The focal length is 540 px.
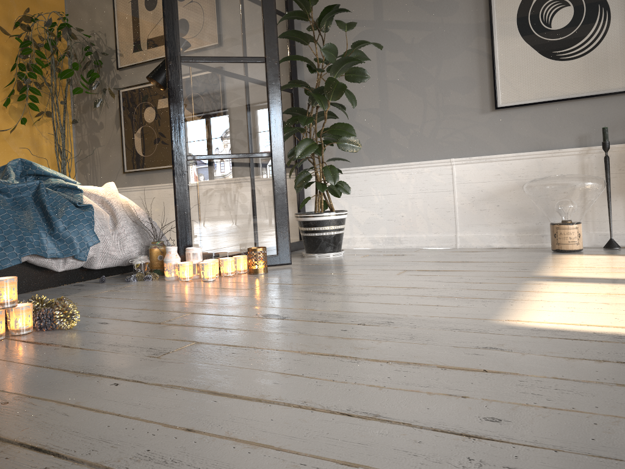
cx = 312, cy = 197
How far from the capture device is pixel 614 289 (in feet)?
6.40

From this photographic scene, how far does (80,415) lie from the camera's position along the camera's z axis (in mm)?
1064

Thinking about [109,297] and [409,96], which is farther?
[409,96]

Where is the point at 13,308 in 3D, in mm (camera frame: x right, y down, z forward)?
(-981, 363, 1773)

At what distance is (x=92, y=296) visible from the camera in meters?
2.51

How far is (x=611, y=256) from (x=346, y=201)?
5.94 ft

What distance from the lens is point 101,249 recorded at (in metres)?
2.98

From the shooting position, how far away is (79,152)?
18.0 ft

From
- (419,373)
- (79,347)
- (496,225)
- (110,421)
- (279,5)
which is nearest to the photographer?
(110,421)

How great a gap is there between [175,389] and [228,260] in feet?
5.60

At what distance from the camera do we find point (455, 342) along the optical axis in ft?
4.63

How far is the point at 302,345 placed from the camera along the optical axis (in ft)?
4.78

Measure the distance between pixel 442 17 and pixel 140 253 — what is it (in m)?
2.48

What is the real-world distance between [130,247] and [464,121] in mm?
2257

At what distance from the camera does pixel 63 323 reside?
181cm

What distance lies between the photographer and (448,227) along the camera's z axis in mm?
3665

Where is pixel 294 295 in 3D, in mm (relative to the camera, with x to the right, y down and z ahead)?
(-74, 403, 2216)

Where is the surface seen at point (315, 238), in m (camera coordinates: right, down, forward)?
(0.02, 0.26, 3.50)

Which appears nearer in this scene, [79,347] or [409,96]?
[79,347]

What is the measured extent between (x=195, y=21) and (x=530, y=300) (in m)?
2.29

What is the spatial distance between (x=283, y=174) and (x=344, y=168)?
974mm

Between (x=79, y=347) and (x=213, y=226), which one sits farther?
(x=213, y=226)

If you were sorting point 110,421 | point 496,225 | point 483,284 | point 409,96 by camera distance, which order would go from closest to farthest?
1. point 110,421
2. point 483,284
3. point 496,225
4. point 409,96
